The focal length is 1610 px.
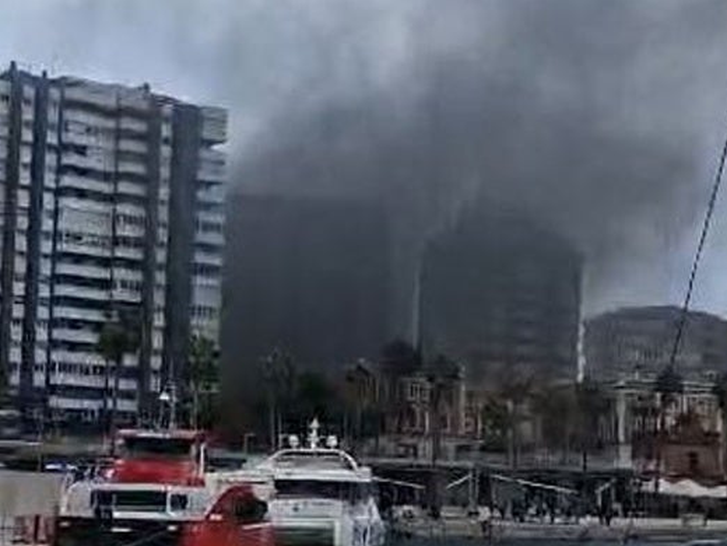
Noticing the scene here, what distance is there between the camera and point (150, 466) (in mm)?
73016

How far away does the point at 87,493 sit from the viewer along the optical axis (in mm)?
67957

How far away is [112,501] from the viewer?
221ft

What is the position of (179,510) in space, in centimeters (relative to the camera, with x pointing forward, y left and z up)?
(6818, 778, -1003)

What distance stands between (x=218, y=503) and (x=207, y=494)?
1134 millimetres

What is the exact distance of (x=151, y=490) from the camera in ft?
223

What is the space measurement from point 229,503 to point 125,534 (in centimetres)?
982

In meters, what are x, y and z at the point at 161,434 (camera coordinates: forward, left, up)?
(74.53, 9.34, -7.47)

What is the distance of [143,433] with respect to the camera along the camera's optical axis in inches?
2961

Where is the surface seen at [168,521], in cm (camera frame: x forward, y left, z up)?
(6636, 804, -1023)

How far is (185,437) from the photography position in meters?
74.5

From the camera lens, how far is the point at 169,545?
6585 cm

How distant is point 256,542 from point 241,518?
2653mm

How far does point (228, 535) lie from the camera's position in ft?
239

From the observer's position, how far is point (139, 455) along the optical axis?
74.1m

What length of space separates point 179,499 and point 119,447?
8331 mm
